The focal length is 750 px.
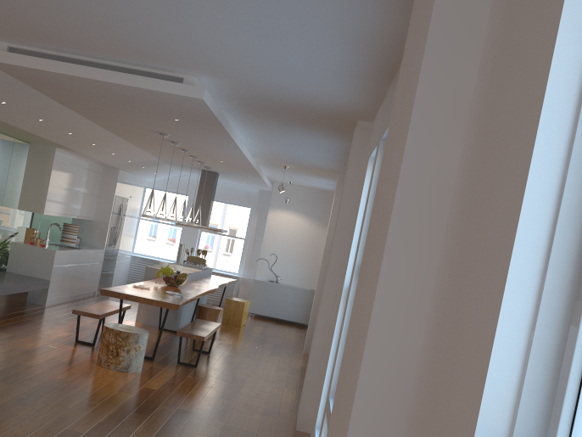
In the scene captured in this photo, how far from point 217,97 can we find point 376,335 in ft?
16.9

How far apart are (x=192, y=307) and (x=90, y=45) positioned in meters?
7.13

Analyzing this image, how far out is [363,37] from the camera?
13.2ft

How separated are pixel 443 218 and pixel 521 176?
580mm

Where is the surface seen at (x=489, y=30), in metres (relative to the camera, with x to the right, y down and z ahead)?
(0.43, -0.41, 1.71)

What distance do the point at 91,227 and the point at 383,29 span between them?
33.6ft

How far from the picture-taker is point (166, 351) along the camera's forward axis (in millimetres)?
8915

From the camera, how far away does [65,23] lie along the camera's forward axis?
4.93 meters

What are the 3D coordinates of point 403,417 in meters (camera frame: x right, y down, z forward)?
(0.26, 0.46, 1.72)

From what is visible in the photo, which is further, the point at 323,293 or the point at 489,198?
the point at 323,293

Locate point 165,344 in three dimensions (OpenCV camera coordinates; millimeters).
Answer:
(-1583, 1599, 9382)

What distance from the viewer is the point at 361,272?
2.32m

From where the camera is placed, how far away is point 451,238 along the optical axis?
1.63 metres

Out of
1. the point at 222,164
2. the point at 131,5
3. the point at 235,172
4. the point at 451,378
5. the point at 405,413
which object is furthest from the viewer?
the point at 235,172

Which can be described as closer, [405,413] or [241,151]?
[405,413]

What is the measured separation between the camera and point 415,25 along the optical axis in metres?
2.20

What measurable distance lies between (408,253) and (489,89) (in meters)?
0.40

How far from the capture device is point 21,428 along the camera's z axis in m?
4.90

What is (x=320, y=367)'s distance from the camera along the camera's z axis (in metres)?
6.42

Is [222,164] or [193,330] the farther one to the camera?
[222,164]

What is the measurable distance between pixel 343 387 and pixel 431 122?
82 cm

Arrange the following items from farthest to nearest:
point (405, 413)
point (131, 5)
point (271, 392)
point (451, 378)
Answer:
point (271, 392) > point (131, 5) > point (405, 413) > point (451, 378)

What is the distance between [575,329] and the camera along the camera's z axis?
1081 mm
